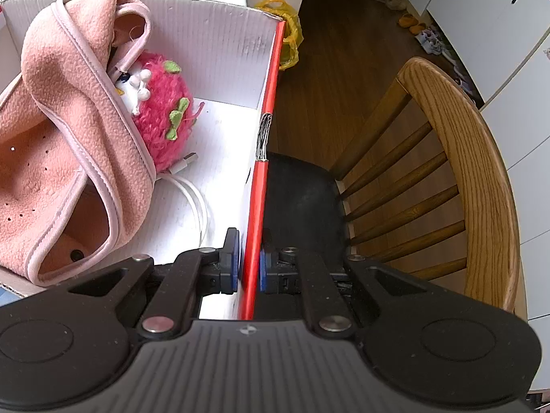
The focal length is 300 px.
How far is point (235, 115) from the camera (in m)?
0.28
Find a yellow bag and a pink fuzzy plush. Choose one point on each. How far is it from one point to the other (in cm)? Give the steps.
Yellow bag: at (293, 37), depth: about 114.5 cm
Pink fuzzy plush: at (168, 88), depth: about 18.6 cm
Offset across the image: about 51.0 cm
Depth offset = 114.5 - 18.6 = 95.9 cm
Straight-line distance = sqrt(offset across the image^2 + depth offset^2) = sqrt(51.0^2 + 95.9^2) = 108.6 cm
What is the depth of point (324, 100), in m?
1.37
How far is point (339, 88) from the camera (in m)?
1.44
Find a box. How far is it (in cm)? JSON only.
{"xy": [224, 46], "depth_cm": 22.3}
